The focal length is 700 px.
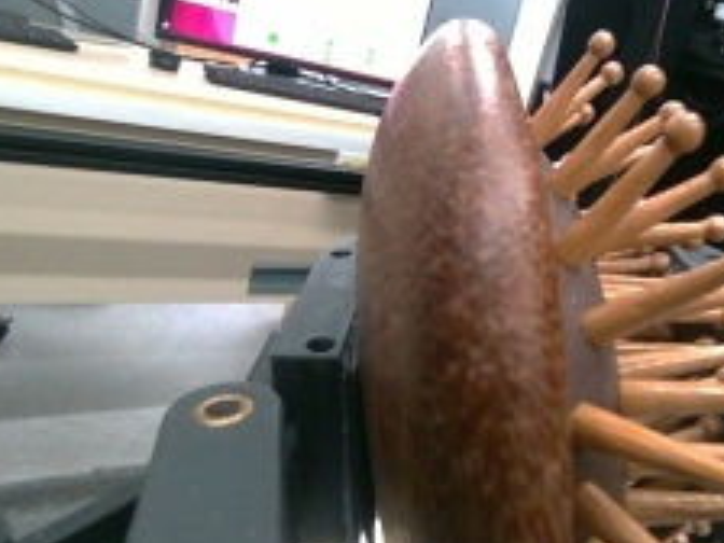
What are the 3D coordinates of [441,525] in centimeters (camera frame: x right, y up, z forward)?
(0.8, -2.4, 6.7)

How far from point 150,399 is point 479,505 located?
67.22 inches

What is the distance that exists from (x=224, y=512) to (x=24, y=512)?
4.674 feet

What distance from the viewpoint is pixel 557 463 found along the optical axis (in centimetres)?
6.5

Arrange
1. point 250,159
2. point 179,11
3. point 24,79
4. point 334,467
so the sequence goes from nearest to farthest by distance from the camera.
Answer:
point 334,467, point 250,159, point 24,79, point 179,11

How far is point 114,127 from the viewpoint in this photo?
119.0 centimetres

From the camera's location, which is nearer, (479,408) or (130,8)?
(479,408)

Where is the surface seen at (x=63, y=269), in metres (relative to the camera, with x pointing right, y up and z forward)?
(-0.531, 0.004, 1.337)

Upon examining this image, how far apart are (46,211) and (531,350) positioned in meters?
1.332

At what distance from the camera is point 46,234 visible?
1.293 metres

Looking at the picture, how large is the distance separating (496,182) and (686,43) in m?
1.399

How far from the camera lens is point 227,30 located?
1.593m

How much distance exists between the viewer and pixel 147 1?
1537 mm

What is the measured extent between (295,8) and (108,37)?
17.27 inches

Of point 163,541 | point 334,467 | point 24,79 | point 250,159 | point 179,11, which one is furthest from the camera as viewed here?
point 179,11

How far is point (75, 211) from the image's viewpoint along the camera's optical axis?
1.293 m

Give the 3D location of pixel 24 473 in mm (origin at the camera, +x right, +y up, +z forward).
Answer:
(-617, -373, 1392)

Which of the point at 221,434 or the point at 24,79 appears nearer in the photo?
the point at 221,434

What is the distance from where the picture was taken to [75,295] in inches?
54.00

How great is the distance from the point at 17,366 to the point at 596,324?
180.3 centimetres

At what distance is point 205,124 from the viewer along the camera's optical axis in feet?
4.102

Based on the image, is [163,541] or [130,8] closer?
[163,541]

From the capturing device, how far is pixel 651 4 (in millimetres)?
1217
